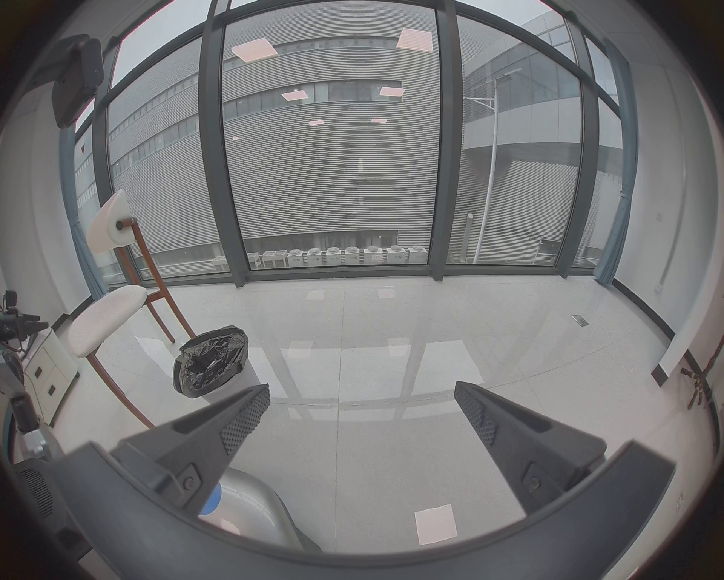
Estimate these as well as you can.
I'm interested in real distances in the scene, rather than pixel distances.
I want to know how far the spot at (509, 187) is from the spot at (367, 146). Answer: 101.7 centimetres
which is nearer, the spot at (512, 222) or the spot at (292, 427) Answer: The spot at (292, 427)
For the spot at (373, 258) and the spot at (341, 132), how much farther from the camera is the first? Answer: 39.6 centimetres
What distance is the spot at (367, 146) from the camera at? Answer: 99.7 centimetres
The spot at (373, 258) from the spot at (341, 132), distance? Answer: 82.8 centimetres
